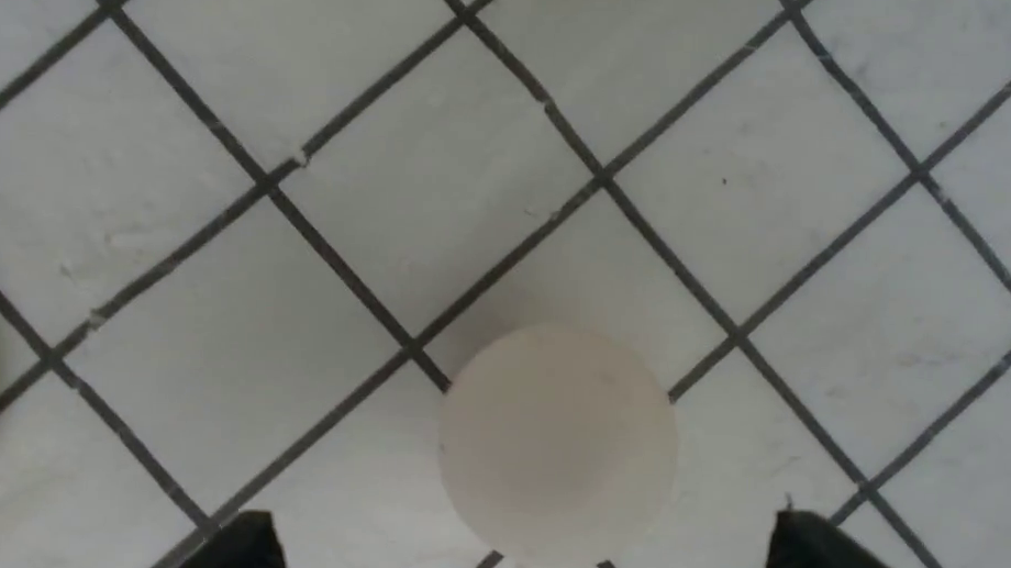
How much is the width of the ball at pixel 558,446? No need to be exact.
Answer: Roughly 39 millimetres
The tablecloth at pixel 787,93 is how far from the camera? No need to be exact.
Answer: Roughly 189 millimetres
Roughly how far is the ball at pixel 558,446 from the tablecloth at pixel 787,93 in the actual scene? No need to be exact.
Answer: Roughly 86 millimetres
